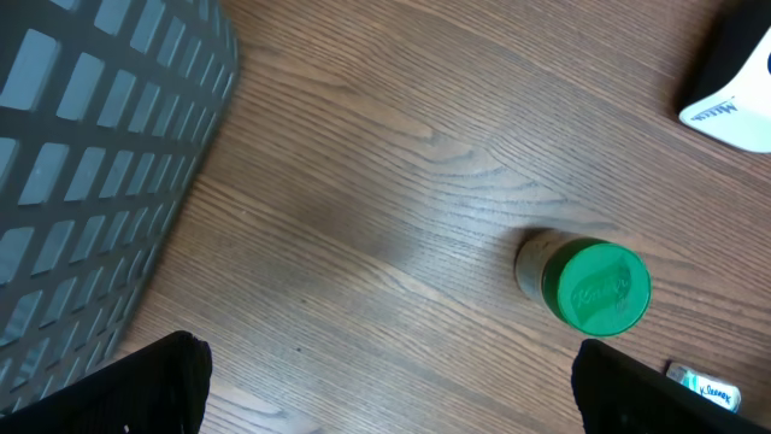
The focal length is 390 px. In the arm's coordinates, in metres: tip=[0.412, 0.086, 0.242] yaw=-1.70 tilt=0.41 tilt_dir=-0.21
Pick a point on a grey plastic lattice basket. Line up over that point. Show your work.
Grey plastic lattice basket: pixel (118, 66)
Spot straight below the gripper: (375, 242)
Offset right in the picture ≈ -0.113 m
Offset up in the picture ≈ 0.093 m
Picture right, in the arm's axes = (cos(yaw), sin(yaw)) = (cos(-1.70), sin(-1.70)) = (-0.129, -0.992)
Picture up, in the arm's axes = (-sin(yaw), cos(yaw)) = (0.992, -0.129)
Move = offset right · picture right + offset up · picture up = -0.113 · (-0.129, -0.992) + 0.093 · (0.992, -0.129) = (0.107, 0.100) m
New position = tip + move = (0.412, 0.086) + (0.107, 0.100) = (0.519, 0.186) m
Length of the move = √(0.107² + 0.100²) = 0.146 m
Already lined up (within 0.02 m)? 0.146 ≥ 0.02, so no
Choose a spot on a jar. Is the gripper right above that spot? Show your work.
Jar: pixel (582, 275)
Spot straight below the gripper: (375, 242)
Offset right in the picture ≈ 0.139 m
Offset up in the picture ≈ -0.011 m
Picture right, in the arm's axes = (cos(yaw), sin(yaw)) = (cos(-1.70), sin(-1.70)) = (-0.129, -0.992)
Picture up, in the arm's axes = (-sin(yaw), cos(yaw)) = (0.992, -0.129)
Move = offset right · picture right + offset up · picture up = 0.139 · (-0.129, -0.992) + (-0.011) · (0.992, -0.129) = (-0.029, -0.136) m
New position = tip + move = (0.412, 0.086) + (-0.029, -0.136) = (0.383, -0.050) m
Length of the move = √((-0.029)² + (-0.136)²) = 0.139 m
Lined up (within 0.02 m)? 0.139 ≥ 0.02, so no
